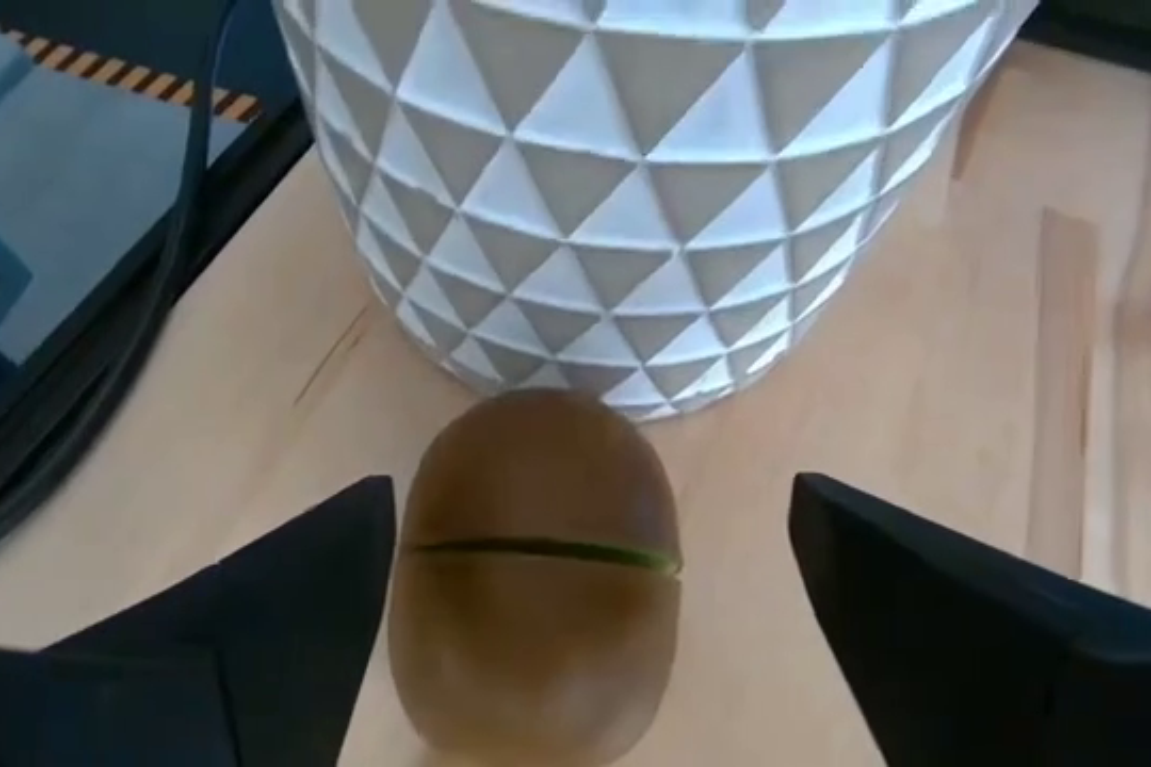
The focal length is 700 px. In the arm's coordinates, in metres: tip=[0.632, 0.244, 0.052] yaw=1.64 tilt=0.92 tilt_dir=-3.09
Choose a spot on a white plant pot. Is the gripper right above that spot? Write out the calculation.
White plant pot: at (640, 173)
Where the gripper would land: (603, 513)
Error right in the picture ≈ 0.002 m
Error up in the picture ≈ 0.033 m
Picture right, in the arm's axes = (cos(yaw), sin(yaw)) = (cos(1.64), sin(1.64)) = (-0.069, 0.998)
Picture up, in the arm's axes = (-sin(yaw), cos(yaw)) = (-0.998, -0.069)
Move = error right × picture right + error up × picture up = 0.002 × (-0.069, 0.998) + 0.033 × (-0.998, -0.069) = (-0.033, 0.000) m
Target = tip + move = (0.632, 0.244) + (-0.033, 0.000) = (0.599, 0.244) m
Distance to move = √((-0.033)² + 0.000²) = 0.033 m
Lined up (within 0.02 m)? 0.033 ≥ 0.02, so no
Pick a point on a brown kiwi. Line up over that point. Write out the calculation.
Brown kiwi: at (533, 565)
Where the gripper would land: (603, 513)
Error right in the picture ≈ -0.011 m
Error up in the picture ≈ -0.008 m
Picture right, in the arm's axes = (cos(yaw), sin(yaw)) = (cos(1.64), sin(1.64)) = (-0.069, 0.998)
Picture up, in the arm's axes = (-sin(yaw), cos(yaw)) = (-0.998, -0.069)
Move = error right × picture right + error up × picture up = -0.011 × (-0.069, 0.998) + (-0.008) × (-0.998, -0.069) = (0.009, -0.010) m
Target = tip + move = (0.632, 0.244) + (0.009, -0.010) = (0.641, 0.234) m
Distance to move = √(0.009² + (-0.010)²) = 0.013 m
Lined up before the move (within 0.02 m)? 0.013 < 0.02, so yes
